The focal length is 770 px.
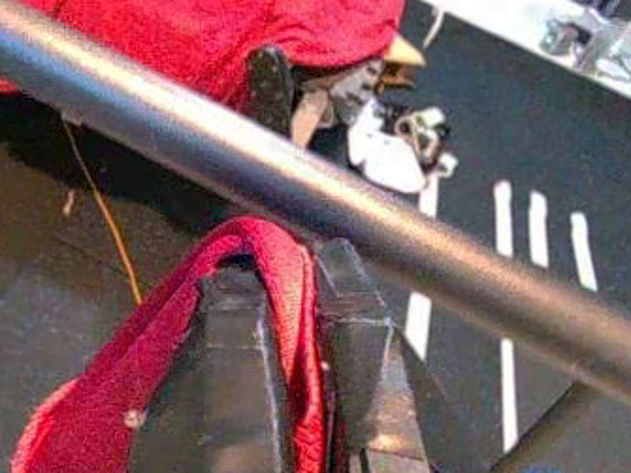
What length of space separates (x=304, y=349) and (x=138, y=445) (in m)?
0.020

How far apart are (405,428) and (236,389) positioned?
0.052 feet

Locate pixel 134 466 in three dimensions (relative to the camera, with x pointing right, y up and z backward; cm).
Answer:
(-1.6, -2.1, -6.8)

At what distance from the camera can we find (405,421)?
0.238 ft

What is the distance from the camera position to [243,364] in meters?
0.073

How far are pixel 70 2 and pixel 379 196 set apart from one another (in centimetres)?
113.1

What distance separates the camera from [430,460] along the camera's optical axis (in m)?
0.070

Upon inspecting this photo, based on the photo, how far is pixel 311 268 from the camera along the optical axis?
93 mm

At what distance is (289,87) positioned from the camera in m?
1.124

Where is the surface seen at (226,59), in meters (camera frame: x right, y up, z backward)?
(-0.142, 0.287, -1.196)

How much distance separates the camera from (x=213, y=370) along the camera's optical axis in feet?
0.236

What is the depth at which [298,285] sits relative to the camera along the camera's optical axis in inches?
3.47

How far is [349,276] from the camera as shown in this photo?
92 millimetres

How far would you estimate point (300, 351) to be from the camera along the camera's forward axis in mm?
81

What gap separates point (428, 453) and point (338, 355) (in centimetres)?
1.3

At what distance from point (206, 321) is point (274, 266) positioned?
15mm

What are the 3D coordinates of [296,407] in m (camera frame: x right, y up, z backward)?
(-0.002, -0.017, -0.078)
